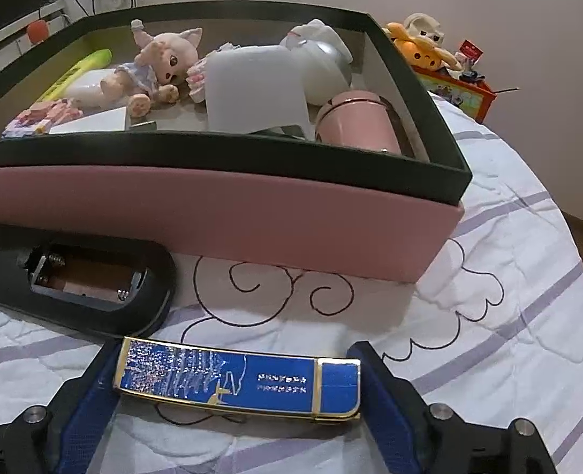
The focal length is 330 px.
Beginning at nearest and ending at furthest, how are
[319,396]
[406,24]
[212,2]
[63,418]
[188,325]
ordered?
[63,418]
[319,396]
[188,325]
[212,2]
[406,24]

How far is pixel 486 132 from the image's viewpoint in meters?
0.24

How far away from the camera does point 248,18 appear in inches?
9.86

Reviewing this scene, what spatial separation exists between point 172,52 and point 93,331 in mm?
184

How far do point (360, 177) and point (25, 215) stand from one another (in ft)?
0.48

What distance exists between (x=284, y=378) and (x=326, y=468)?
3.5 cm

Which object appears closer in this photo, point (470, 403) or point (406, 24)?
point (470, 403)

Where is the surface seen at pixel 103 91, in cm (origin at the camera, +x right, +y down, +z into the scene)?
(-11.7, -9.8, 17.4)

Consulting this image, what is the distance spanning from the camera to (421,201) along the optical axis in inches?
4.10

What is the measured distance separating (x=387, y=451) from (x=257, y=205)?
8.8 cm

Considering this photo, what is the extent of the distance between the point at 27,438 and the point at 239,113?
0.15 m

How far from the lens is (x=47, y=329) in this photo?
103 millimetres

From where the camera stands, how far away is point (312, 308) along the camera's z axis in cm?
12.5

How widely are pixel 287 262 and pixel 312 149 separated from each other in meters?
0.05

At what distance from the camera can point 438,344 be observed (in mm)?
120

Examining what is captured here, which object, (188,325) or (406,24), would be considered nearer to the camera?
(188,325)

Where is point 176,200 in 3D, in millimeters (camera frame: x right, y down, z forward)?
(-40, -13, 110)

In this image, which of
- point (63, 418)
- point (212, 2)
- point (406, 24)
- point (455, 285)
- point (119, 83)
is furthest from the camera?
point (406, 24)

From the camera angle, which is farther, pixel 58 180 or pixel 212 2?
pixel 212 2

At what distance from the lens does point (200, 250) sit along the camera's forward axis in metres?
0.13

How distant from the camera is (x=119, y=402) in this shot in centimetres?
9.2

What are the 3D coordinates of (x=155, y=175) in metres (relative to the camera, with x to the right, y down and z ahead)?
(-0.044, -0.021, 0.102)

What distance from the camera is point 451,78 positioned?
0.77 metres
